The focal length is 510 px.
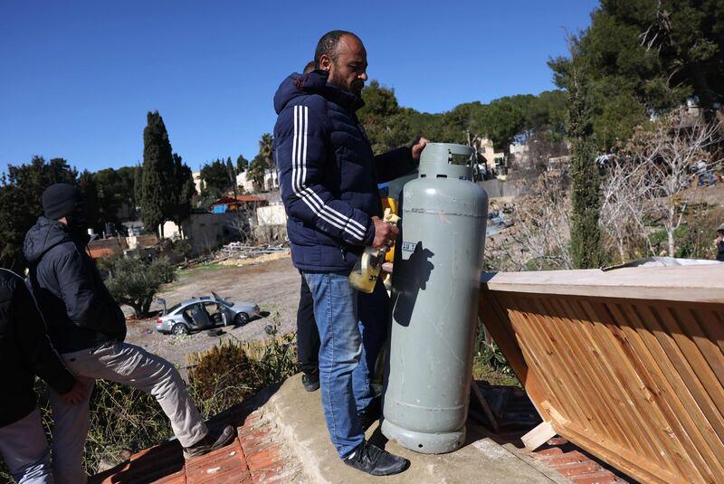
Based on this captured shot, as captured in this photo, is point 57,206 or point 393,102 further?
point 393,102

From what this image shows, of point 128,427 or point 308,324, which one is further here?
point 128,427

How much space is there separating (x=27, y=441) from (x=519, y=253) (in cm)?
897

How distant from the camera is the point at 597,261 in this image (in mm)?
9039

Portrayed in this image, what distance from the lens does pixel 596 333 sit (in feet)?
7.36

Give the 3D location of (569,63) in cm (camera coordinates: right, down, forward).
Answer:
(532, -457, 1313)

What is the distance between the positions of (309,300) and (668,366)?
2.02m

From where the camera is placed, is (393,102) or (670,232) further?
(393,102)

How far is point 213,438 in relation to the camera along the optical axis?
130 inches

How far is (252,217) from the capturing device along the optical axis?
131 ft

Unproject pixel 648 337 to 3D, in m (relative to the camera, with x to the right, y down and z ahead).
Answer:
(1.12, 0.38, 2.01)

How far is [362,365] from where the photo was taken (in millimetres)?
3035

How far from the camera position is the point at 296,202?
2.32 metres

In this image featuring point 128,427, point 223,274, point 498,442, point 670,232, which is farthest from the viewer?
point 223,274

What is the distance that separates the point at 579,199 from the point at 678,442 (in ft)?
26.0

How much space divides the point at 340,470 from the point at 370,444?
0.19m

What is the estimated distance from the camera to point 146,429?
14.9 ft

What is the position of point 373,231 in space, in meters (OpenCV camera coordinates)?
(0.05, -0.05, 2.30)

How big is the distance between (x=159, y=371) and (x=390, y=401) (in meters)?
1.45

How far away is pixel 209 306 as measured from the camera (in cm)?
2002

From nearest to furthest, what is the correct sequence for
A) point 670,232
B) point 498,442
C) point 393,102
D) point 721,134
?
point 498,442, point 670,232, point 721,134, point 393,102

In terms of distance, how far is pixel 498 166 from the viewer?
54.1m

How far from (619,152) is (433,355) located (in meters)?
10.7
